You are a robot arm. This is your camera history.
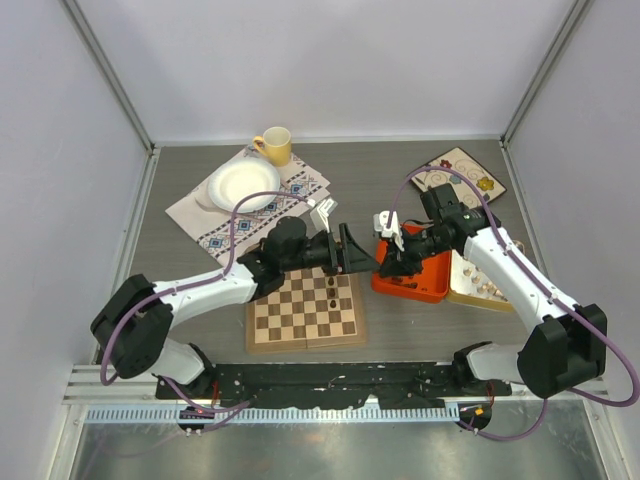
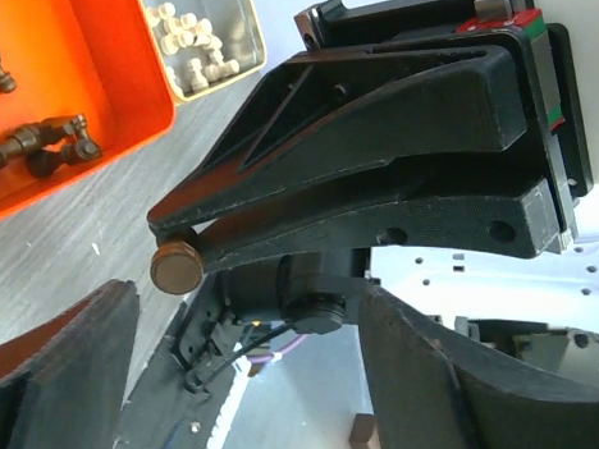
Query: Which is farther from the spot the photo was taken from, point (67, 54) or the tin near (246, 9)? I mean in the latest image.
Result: the tin near (246, 9)
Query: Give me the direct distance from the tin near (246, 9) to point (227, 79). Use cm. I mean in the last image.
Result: roughly 10.6cm
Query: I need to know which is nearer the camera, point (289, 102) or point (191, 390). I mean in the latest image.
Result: point (289, 102)
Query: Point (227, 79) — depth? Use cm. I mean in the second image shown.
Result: roughly 45.1cm
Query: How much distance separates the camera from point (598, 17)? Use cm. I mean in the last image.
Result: roughly 11.9cm
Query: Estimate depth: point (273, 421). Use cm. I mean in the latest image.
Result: roughly 54.5cm
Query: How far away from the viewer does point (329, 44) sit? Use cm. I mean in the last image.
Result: roughly 18.6cm
